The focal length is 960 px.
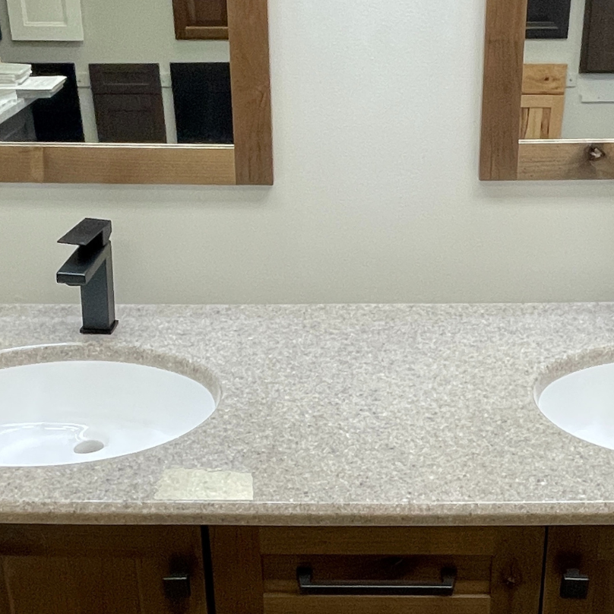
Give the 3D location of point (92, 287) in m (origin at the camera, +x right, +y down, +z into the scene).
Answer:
(-0.31, -0.03, 1.42)

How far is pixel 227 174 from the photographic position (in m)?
1.46

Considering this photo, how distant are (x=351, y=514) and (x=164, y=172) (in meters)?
0.67

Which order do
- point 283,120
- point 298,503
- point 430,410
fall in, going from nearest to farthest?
point 298,503, point 430,410, point 283,120

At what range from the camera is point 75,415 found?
1.42 m

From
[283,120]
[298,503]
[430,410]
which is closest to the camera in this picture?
[298,503]

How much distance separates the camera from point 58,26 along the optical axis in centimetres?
137

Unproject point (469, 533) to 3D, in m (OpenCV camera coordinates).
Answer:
(0.18, 0.25, 1.04)

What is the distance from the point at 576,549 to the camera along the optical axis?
3.39 feet

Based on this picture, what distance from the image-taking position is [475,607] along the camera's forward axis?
42.2 inches

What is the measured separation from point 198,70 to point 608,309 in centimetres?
71

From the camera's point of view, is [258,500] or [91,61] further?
[91,61]

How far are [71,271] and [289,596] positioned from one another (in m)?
0.53

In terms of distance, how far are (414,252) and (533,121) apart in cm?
27

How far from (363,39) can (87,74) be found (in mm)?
392

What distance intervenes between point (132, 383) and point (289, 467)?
1.35ft

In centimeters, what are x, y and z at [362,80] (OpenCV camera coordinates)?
(8, -33, 141)

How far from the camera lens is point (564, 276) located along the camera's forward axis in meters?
1.50

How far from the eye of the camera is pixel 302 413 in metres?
1.20

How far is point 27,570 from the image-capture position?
1.09m

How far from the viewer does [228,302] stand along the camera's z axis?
155 cm

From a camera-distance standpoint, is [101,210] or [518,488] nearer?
[518,488]
